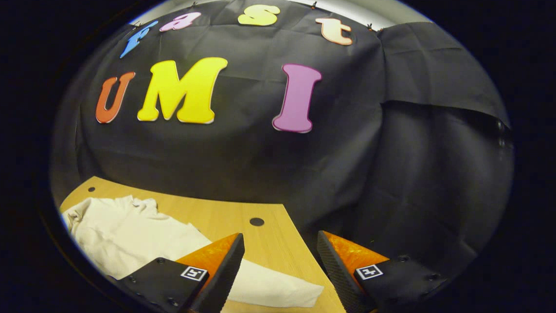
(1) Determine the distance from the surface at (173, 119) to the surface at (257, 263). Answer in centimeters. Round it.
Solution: 64 cm
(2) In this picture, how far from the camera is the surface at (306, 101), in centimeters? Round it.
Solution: 62 cm
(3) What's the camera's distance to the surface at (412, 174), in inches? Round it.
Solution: 18 in
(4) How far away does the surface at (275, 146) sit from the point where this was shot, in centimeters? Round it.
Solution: 63 cm
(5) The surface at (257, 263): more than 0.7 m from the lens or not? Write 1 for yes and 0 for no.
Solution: 0
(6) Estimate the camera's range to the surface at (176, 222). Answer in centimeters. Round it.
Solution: 39 cm
